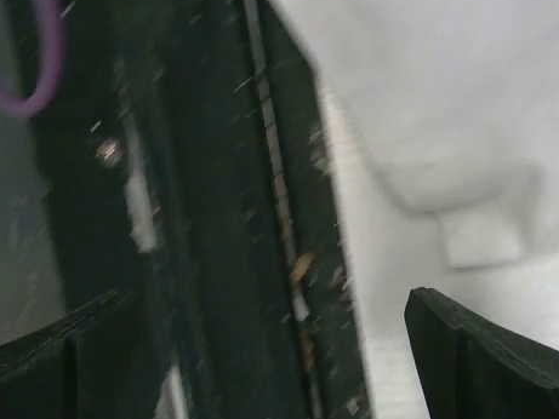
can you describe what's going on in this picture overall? it's a blurry close-up with dark, worn-looking strips running down the left and middle, dotted with light specks. a big pale, whitish area fills the right side, and part of a purple loop pokes in at the top left. two dark gripper fingers show at the bottom corners.
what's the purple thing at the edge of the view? part of a curved purple loop
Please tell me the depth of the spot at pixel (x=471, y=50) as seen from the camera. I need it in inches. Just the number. 6.8
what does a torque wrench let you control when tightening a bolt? how much twisting force you apply
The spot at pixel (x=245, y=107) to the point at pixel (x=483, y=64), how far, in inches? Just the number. 3.8
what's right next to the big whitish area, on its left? a dark, speckled strip is next to it.
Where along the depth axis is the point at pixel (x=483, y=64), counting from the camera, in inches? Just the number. 6.7
